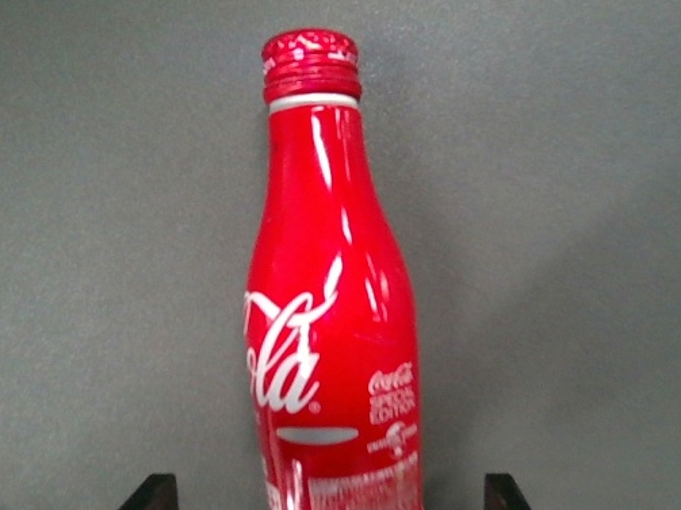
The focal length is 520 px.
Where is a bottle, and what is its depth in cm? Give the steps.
Location: (329, 310)
Edge pixels: (245, 336), (415, 325)
Apparent span = √((415 - 245)² + (336 - 325)²) = 170 px
True span ≈ 4.8 cm
Depth = focal length × true span / apparent span = 520 × 4.8 / 170 = 14.7 cm
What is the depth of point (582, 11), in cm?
17.7
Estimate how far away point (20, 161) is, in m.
0.175
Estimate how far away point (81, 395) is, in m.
0.183
